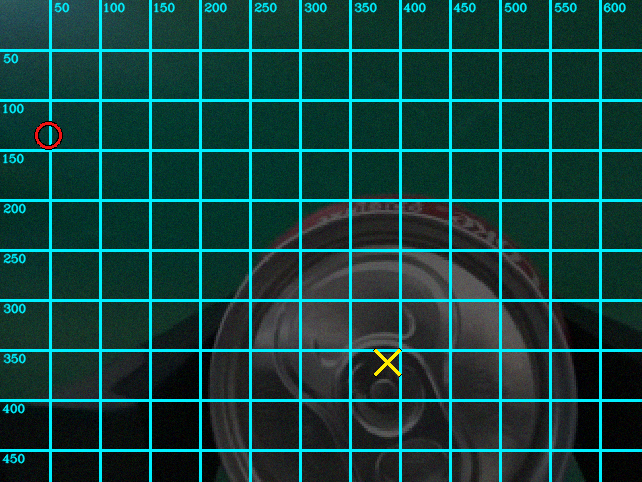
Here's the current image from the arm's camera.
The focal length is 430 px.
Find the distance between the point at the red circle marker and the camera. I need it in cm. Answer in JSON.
{"value_cm": 31.0}
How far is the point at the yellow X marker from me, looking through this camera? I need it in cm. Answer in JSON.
{"value_cm": 8.0}
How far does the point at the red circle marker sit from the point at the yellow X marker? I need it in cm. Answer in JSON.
{"value_cm": 31.6}
